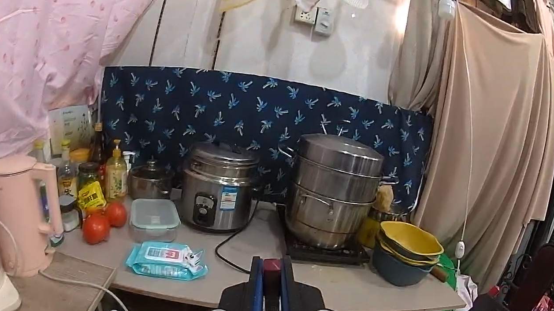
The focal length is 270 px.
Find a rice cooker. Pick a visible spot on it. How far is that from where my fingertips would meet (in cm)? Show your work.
Where the fingertips would meet: at (271, 263), depth ≈ 13.1 cm
Rice cooker: at (220, 170), depth ≈ 79.5 cm
Forward = object depth - fingertip depth = 79.5 - 13.1 = 66.4 cm
Right of the fingertips ≈ -15.1 cm
Down from the fingertips ≈ -10.1 cm
Distance = √(forward² + right² + down²) = √(66.4² + (-15.1)² + (-10.1)²) = 68.8 cm
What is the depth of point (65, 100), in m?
0.733
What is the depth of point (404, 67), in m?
1.034
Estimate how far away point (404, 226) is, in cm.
89.4
